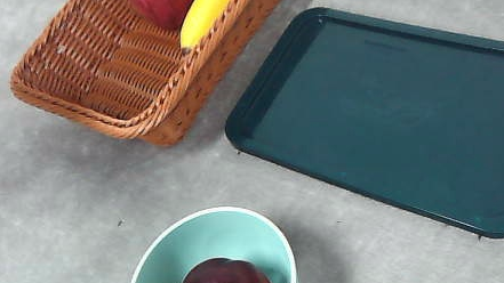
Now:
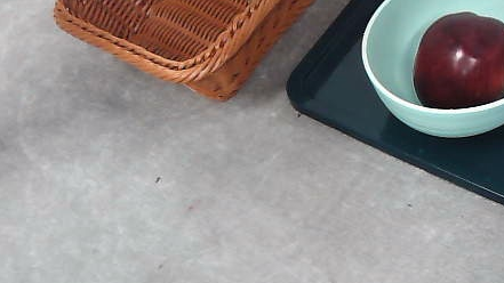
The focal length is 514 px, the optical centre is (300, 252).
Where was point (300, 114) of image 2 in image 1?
[239, 152]
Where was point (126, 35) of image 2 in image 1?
[78, 97]
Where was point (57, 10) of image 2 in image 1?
[14, 83]
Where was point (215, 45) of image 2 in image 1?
[156, 102]
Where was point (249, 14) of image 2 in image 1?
[183, 72]
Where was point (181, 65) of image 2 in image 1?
[127, 123]
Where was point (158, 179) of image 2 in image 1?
[120, 223]
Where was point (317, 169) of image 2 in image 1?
[258, 199]
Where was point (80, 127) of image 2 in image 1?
[45, 183]
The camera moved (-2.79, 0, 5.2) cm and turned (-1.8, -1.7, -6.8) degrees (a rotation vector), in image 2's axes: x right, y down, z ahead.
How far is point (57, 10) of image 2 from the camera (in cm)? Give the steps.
Same point in image 1: (14, 83)
Lens distortion: small
Without the rotation = (14, 83) rotated by (1.8, 1.7, 6.8) degrees = (53, 36)
Disparity in y = 36 - 10 = 26 px
Pixels from centre = 36 - 252 = -216 px
Depth = (focal length × move down - pixels from centre × move ahead) / disparity = (514 × 0 - (-216) × 5.2) / 26 = (0 - (-1123.2)) / 26 = 1123.2 / 26 = 43.2 cm
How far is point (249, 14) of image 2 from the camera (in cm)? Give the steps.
Same point in image 1: (183, 72)
Lens distortion: small
Without the rotation = (183, 72) rotated by (1.8, 1.7, 6.8) degrees = (221, 43)
Disparity in y = 43 - 14 = 29 px
Pixels from centre = 43 - 252 = -209 px
Depth = (focal length × move down - pixels from centre × move ahead) / disparity = (514 × 0 - (-209) × 5.2) / 29 = (0 - (-1086.8)) / 29 = 1086.8 / 29 = 37.5 cm
